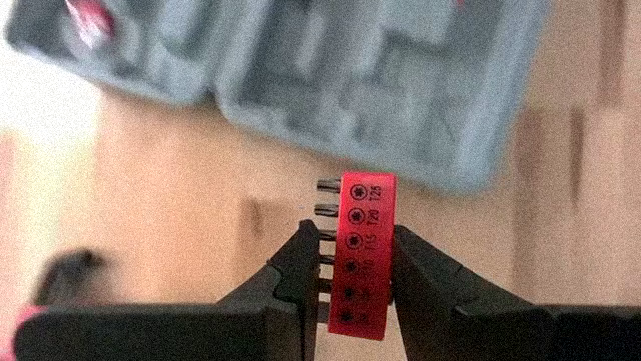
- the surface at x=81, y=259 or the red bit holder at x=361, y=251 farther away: surface at x=81, y=259
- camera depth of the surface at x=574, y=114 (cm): 15.1
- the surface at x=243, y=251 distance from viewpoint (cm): 17.0
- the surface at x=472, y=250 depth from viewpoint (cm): 15.3
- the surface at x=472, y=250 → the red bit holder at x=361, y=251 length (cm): 8.5
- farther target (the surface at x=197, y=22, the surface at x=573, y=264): surface at x=197, y=22
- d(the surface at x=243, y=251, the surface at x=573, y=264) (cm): 15.7
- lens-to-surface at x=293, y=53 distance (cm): 16.6
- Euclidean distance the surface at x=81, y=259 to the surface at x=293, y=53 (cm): 16.6
